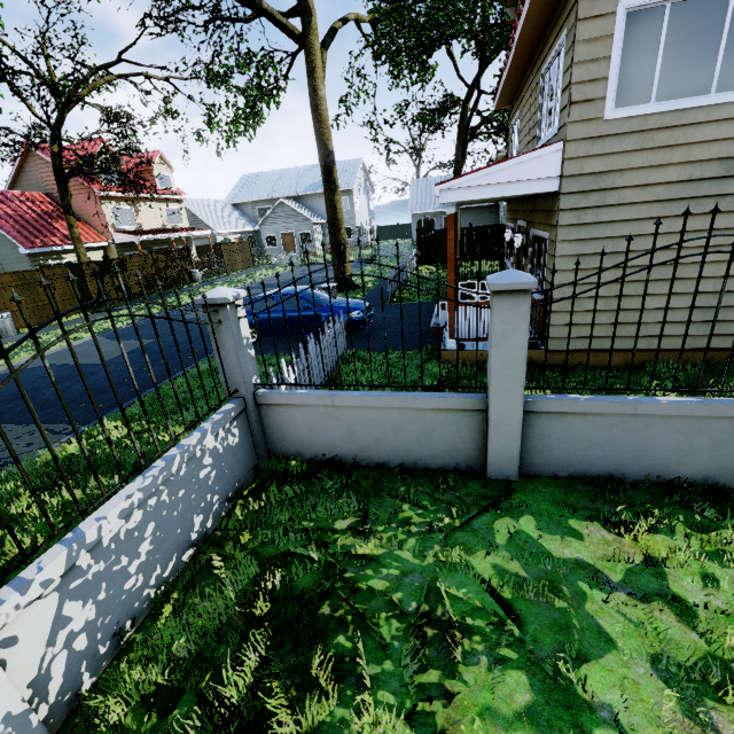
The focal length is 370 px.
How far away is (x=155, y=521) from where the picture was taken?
11.2 feet

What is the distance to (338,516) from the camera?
4109mm

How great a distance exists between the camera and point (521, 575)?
3.20 meters

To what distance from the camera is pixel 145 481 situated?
329 cm

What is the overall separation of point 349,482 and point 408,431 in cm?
99

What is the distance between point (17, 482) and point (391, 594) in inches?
231

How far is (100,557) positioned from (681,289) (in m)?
8.60

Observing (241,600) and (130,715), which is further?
(241,600)

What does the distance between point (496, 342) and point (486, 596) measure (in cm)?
230

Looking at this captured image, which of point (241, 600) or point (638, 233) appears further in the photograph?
point (638, 233)

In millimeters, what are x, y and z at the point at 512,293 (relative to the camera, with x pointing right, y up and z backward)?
(1395, 711, -3529)

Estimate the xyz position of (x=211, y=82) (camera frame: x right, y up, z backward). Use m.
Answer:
(-9.24, 16.95, -21.83)

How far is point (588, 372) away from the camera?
6824 millimetres

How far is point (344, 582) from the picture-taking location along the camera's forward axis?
3.34m

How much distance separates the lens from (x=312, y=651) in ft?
8.90

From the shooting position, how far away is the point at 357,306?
1062 centimetres

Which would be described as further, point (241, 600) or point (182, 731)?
point (241, 600)

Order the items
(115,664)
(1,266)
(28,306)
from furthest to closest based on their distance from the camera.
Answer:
(1,266) → (28,306) → (115,664)

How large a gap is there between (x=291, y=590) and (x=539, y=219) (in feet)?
25.9

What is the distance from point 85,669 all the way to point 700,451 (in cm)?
586

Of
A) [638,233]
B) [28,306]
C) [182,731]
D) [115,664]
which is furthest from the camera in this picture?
[28,306]

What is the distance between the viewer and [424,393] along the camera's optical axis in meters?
4.37

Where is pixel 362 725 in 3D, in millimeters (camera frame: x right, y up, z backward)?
(-24, -2153, -2205)
